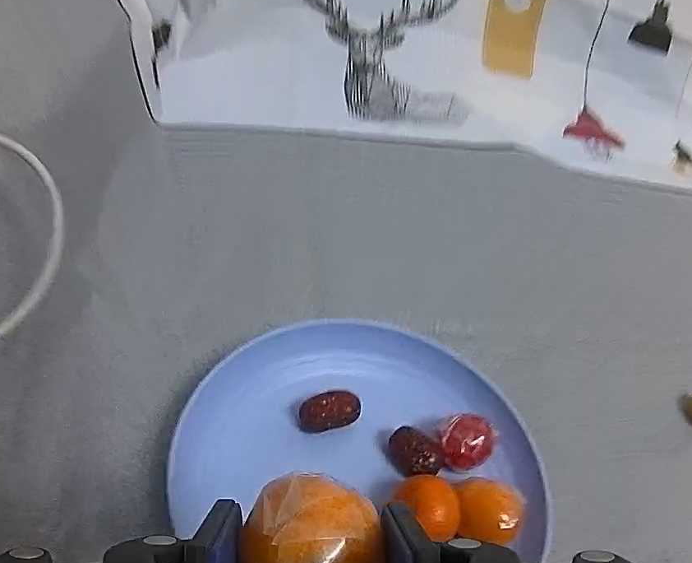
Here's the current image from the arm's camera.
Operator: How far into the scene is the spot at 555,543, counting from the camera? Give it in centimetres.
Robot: 30.2 centimetres
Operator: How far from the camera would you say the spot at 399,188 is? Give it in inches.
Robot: 18.9 inches
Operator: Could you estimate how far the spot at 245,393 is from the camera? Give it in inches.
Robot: 12.4 inches
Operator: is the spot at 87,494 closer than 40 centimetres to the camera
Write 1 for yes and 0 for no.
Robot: 1
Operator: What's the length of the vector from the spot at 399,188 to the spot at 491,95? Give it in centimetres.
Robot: 19.2 centimetres
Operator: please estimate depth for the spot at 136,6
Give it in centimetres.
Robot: 40.3 centimetres
